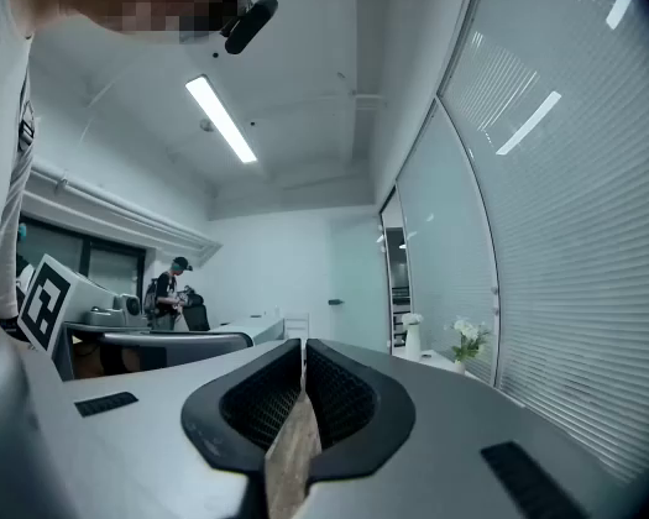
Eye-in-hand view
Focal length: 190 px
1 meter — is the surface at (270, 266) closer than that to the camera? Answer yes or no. No
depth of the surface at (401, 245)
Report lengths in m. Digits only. 2.92
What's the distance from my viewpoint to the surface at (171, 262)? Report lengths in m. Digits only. 2.25
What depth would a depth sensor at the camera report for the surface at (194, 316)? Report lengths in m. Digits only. 2.06
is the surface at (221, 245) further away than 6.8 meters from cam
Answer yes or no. No
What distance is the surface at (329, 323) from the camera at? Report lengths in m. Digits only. 2.69
